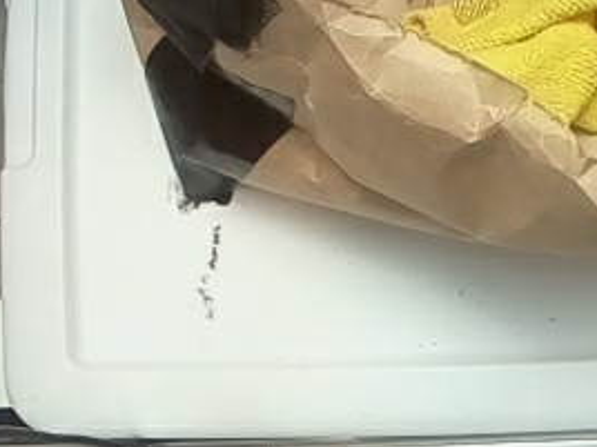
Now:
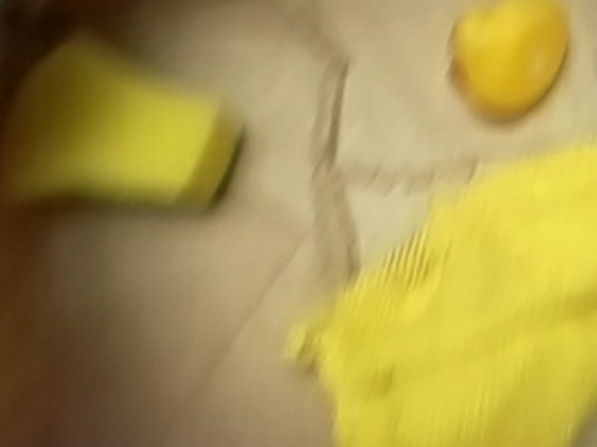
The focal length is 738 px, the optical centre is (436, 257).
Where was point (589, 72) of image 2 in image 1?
out of view
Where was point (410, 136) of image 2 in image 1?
out of view
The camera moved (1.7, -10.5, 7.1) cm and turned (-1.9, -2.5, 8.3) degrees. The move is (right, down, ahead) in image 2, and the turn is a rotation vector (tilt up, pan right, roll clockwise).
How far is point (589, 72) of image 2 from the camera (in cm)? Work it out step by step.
Same point in image 1: out of view, so can't triangulate
Depth ≈ 19.8 cm
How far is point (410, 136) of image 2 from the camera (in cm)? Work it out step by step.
Same point in image 1: out of view, so can't triangulate
Depth ≈ 19.9 cm
